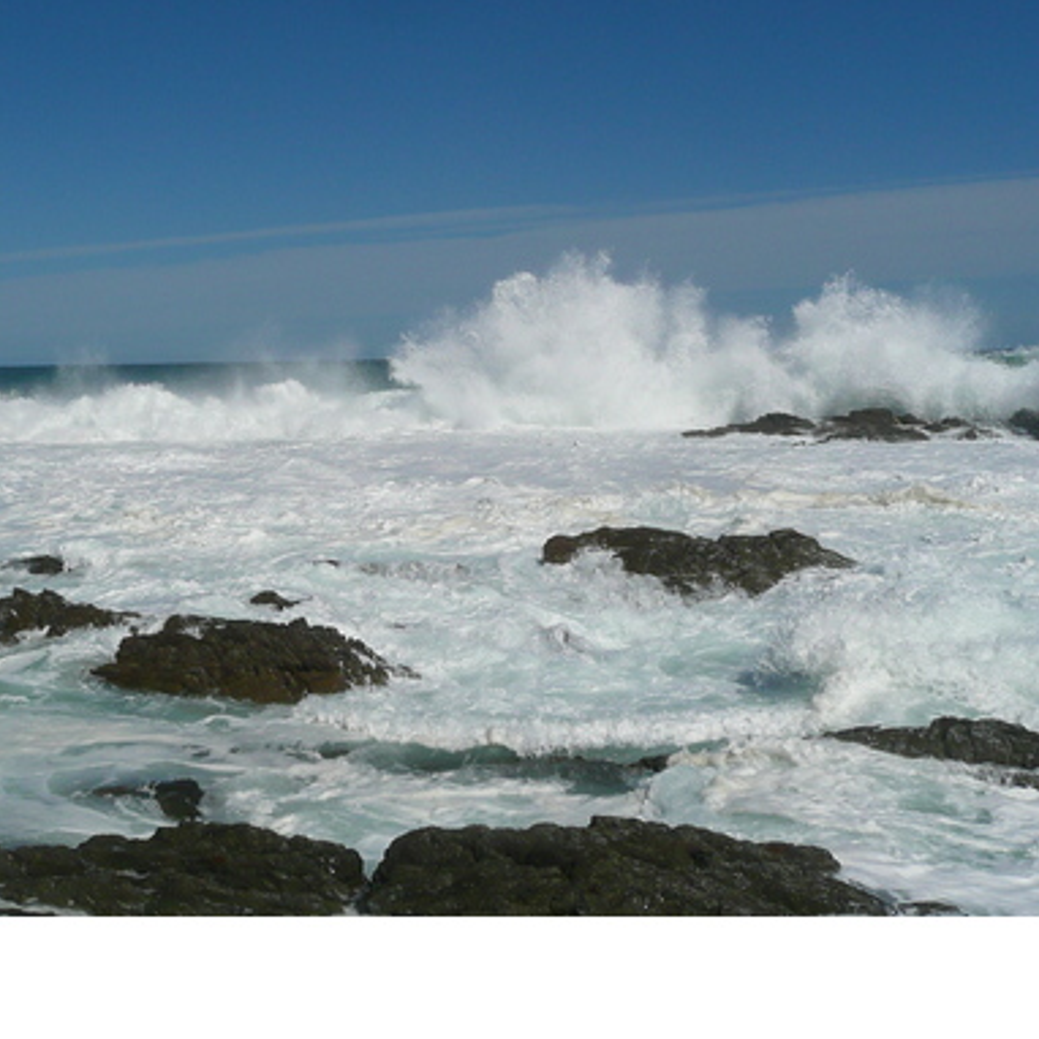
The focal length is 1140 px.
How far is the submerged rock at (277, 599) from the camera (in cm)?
607.8
